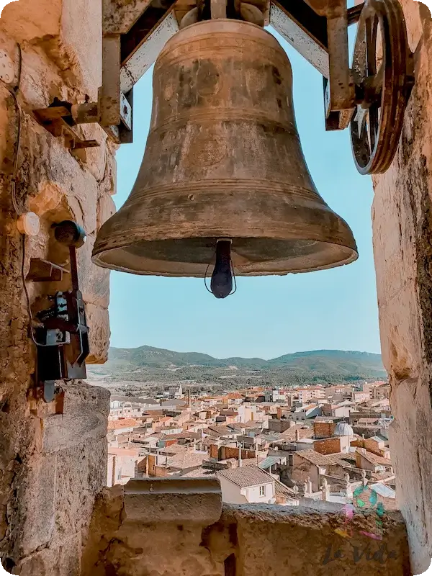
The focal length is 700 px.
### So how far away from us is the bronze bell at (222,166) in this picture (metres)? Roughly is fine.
Close to 2.45 m.

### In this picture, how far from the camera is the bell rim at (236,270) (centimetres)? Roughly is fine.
I'd estimate 299 cm.

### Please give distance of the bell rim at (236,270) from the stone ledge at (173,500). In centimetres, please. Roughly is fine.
Around 105 cm, point to point.

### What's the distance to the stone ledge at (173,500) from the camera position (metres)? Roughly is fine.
3.09 m.

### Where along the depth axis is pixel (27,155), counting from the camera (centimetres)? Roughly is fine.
Roughly 278 cm from the viewpoint.

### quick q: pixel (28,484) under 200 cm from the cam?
no

